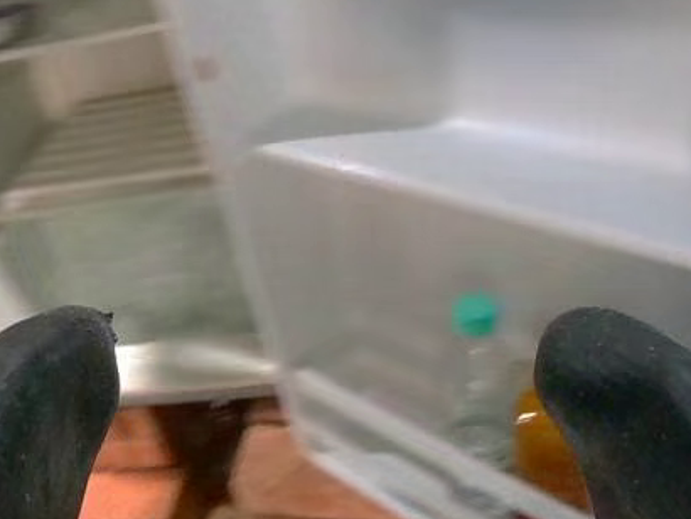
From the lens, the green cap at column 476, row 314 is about 46.7cm away.
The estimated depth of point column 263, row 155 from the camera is 47.9cm.
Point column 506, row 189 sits 38.5cm from the camera.
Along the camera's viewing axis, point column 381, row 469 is 60.8cm out.
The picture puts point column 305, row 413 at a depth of 63.1cm.
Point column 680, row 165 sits 35.1cm from the camera.
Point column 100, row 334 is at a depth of 9.1cm.
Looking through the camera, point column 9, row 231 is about 78.8cm away.
